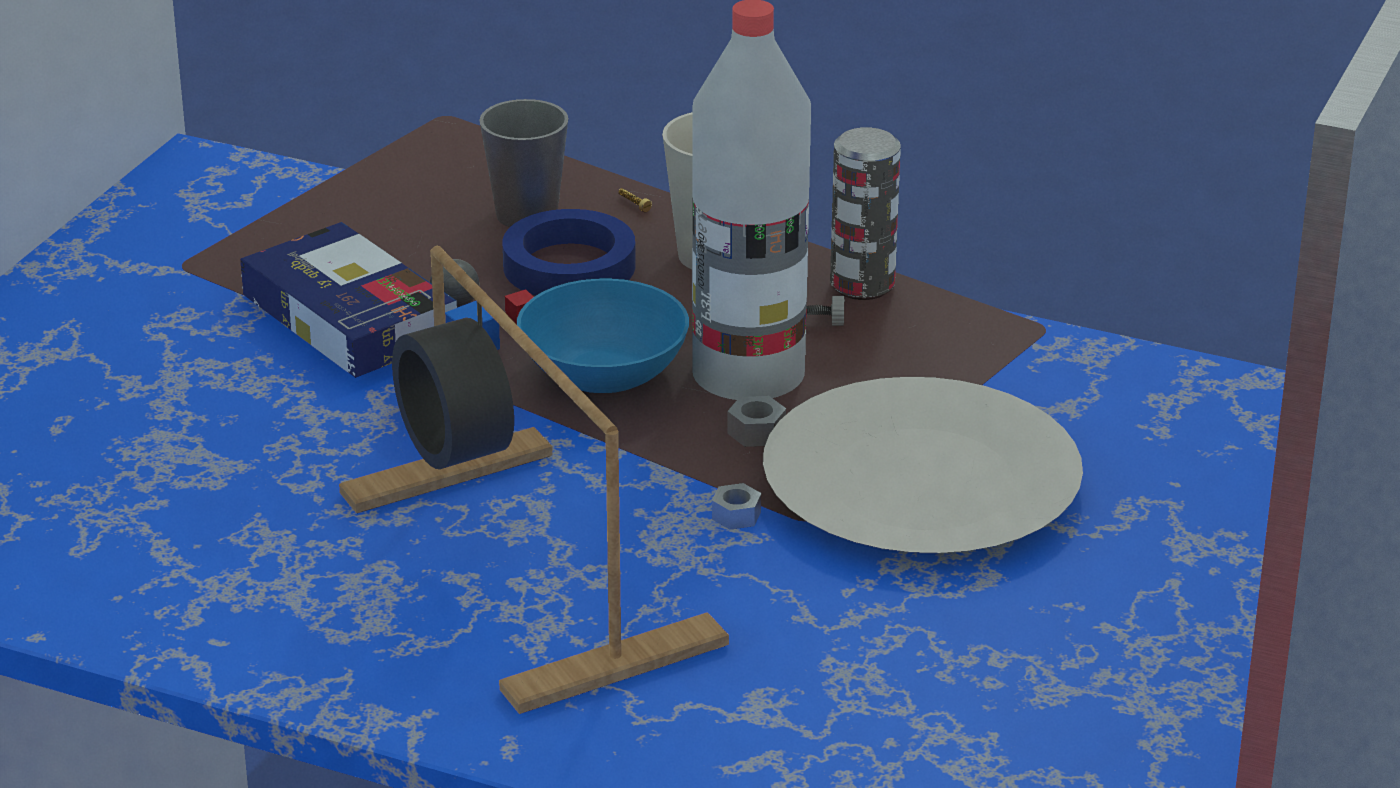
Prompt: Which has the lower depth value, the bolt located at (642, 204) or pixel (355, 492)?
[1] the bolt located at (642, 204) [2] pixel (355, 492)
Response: [2] pixel (355, 492)

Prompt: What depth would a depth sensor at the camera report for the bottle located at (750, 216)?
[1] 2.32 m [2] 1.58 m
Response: [1] 2.32 m

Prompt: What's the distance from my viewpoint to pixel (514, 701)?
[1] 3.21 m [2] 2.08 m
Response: [2] 2.08 m

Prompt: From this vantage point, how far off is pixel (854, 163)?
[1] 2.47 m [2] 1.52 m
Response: [1] 2.47 m

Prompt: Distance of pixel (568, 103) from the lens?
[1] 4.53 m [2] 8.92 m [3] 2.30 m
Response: [1] 4.53 m

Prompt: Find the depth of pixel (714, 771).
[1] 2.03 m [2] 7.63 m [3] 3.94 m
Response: [1] 2.03 m

